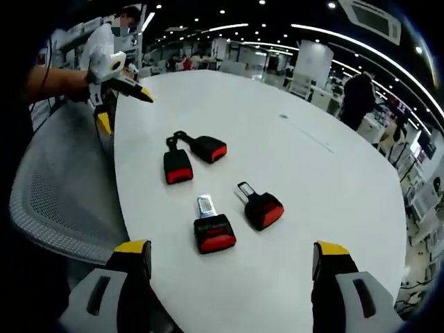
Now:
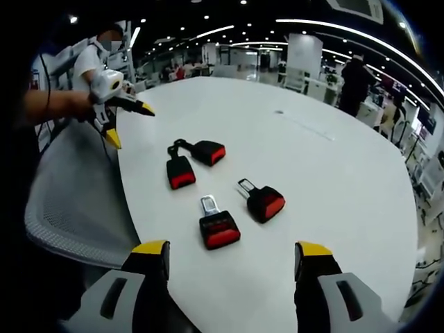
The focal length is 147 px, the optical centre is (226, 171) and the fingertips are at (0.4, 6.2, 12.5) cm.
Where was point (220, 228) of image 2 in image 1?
[216, 232]
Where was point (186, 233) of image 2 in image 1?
[179, 234]
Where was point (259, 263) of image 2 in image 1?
[253, 273]
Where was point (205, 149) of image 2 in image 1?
[206, 145]
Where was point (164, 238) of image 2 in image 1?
[149, 237]
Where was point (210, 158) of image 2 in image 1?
[210, 155]
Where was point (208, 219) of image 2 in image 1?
[203, 222]
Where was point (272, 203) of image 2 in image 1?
[271, 211]
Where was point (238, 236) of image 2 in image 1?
[234, 242]
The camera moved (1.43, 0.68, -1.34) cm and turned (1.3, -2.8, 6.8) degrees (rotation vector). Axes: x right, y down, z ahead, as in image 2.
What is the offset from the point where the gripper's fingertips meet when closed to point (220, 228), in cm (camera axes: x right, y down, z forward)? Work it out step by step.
Same point in image 1: (216, 232)
Lens distortion: small
With the camera's turn undone = (216, 232) rotated by (-1.3, 2.8, -6.8) degrees = (231, 236)
Parallax in x = 231 - 220 = 11 px
Pixels from centre = 231 - 226 = 5 px
Depth = (focal length · move right - pixels from centre · move ahead) / parallax = (147 · 1.43 - 5 · (-1.34)) / 11 = (210.21 - (-6.7)) / 11 = 216.91 / 11 = 19.7 cm
Right of the camera ≈ -0.9 cm
Down from the camera ≈ 8.0 cm
From the fingertips = (right, down, depth) - fingertips = (-0.9, 8.0, 19.7) - (0.4, 6.2, 12.5) = (-1.3, 1.8, 7.2) cm
Between the fingers? no
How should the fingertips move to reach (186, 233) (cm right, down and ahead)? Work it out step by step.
Same point in image 1: (179, 234)
Lens distortion: small
With the camera's turn undone = (179, 234) rotated by (-1.3, 2.8, -6.8) degrees = (194, 242)
Parallax in y = 242 - 233 = 9 px, too small to triangulate
Estimated depth ≈ 21.1 cm
Right of the camera ≈ -6.3 cm
Down from the camera ≈ 9.7 cm
From the fingertips = (right, down, depth) - fingertips = (-6.3, 9.7, 21.1) - (0.4, 6.2, 12.5) = (-6.7, 3.5, 8.6) cm
Between the fingers? no
